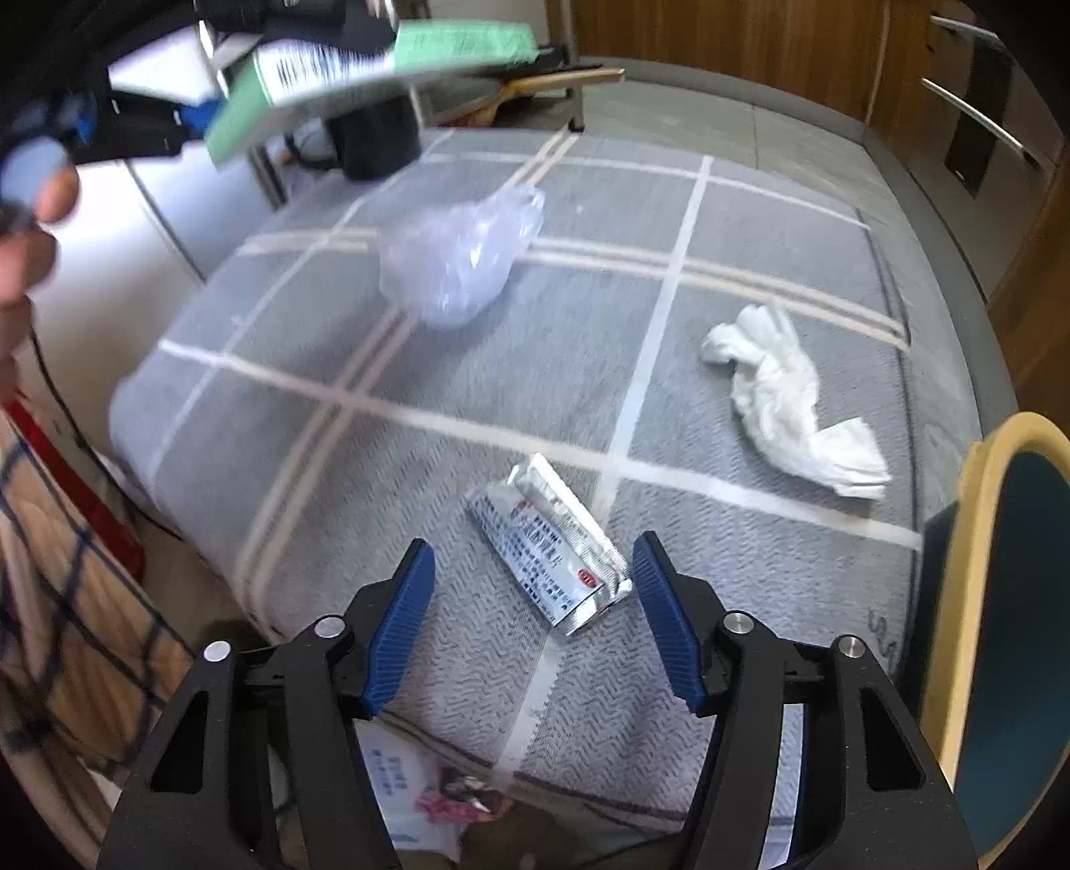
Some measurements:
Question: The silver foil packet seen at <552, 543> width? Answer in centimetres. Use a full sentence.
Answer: The breadth of the silver foil packet seen at <552, 543> is about 3.3 centimetres.

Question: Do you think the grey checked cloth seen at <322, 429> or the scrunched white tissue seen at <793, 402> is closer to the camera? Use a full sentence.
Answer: Checking the grey checked cloth seen at <322, 429> against the scrunched white tissue seen at <793, 402>, the one with less depth is the scrunched white tissue.

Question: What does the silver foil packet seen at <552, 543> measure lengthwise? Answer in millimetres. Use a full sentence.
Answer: Judging from the image, the silver foil packet seen at <552, 543> is about 51 millimetres long.

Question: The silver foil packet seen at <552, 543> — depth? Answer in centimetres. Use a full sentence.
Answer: The range from the camera to the silver foil packet seen at <552, 543> is 12.1 centimetres.

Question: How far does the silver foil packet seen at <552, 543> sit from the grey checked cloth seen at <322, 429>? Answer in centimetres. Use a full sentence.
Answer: The actual distance between the grey checked cloth seen at <322, 429> and the silver foil packet seen at <552, 543> is close to 11.7 centimetres.

